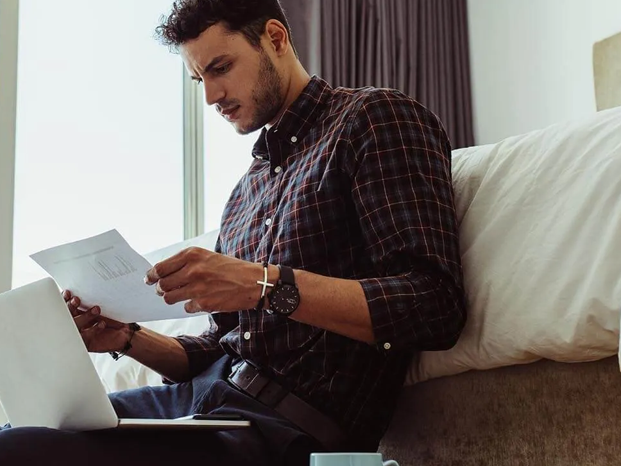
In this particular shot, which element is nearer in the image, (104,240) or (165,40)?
(104,240)

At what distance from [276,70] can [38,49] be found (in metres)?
1.89

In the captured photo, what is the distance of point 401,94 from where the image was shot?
1674 mm

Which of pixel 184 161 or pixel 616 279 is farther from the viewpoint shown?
pixel 184 161

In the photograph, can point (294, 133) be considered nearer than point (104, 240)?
No

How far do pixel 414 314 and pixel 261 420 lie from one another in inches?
10.3

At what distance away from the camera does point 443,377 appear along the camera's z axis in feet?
5.26

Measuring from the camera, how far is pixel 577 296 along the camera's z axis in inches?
53.9

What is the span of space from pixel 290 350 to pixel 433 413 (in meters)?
0.23

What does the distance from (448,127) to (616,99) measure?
68 centimetres

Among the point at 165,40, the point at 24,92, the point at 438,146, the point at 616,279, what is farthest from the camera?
the point at 24,92

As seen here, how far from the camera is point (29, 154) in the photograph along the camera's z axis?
3.40 m

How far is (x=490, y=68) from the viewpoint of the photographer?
4.19m

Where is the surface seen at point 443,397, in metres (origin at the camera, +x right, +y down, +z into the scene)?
(0.19, 0.24, 1.60)

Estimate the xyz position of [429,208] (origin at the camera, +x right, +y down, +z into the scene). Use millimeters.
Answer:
(166, -34, 1516)

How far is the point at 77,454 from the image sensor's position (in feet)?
4.46

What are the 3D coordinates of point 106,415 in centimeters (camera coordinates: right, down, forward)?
(-27, 24, 138)

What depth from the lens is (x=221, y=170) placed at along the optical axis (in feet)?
12.6

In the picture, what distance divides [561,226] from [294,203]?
0.41 metres

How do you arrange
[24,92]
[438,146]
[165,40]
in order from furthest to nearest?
1. [24,92]
2. [165,40]
3. [438,146]

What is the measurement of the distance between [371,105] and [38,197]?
203cm

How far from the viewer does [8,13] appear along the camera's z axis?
336 cm

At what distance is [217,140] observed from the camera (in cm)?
385
